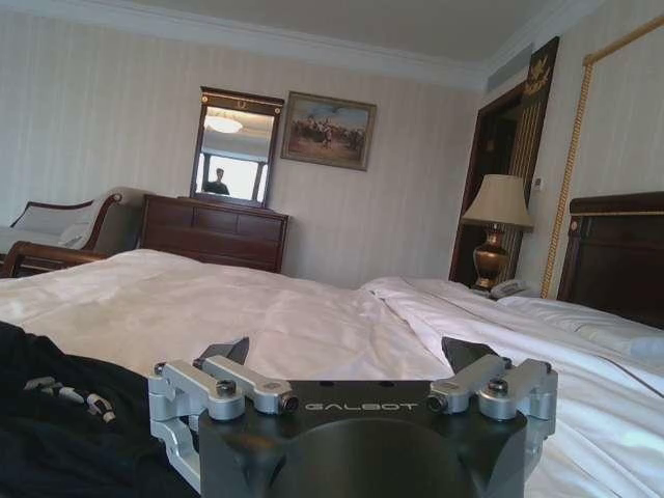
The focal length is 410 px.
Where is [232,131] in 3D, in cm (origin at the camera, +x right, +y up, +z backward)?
(-83.7, 107.5, -361.2)

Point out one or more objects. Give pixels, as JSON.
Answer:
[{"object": "shirt", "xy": [52, 425]}]

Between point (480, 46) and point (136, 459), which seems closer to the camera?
point (136, 459)

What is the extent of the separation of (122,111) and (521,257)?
3.467 meters

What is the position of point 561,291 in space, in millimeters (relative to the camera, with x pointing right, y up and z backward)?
(1184, -198, -2036)

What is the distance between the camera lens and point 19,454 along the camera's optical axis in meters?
0.354

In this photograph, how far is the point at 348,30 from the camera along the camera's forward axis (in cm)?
339.1

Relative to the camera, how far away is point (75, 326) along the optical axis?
721mm

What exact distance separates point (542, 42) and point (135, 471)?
3315 millimetres

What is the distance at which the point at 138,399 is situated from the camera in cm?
46.7

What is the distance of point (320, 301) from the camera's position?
49.40 inches

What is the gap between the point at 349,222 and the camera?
3771 millimetres

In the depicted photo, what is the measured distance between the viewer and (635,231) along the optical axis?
1.655 m

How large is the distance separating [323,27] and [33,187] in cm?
292.4

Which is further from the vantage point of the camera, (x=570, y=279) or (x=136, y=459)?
(x=570, y=279)

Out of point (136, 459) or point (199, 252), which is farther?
point (199, 252)

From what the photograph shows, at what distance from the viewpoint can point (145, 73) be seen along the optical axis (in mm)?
3573

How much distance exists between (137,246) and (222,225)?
869 millimetres
